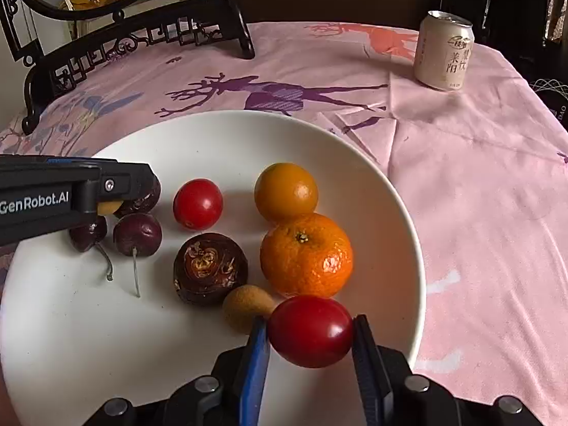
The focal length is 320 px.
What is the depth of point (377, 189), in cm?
17.1
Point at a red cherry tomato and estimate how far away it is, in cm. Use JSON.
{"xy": [311, 330], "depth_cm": 10.5}
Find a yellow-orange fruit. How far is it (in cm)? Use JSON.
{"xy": [285, 191], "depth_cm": 16.6}
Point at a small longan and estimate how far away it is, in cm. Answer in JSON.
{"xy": [246, 301], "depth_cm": 13.8}
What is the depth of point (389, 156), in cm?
23.0
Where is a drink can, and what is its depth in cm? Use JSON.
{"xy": [444, 50], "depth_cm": 27.2}
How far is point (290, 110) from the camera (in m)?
0.27
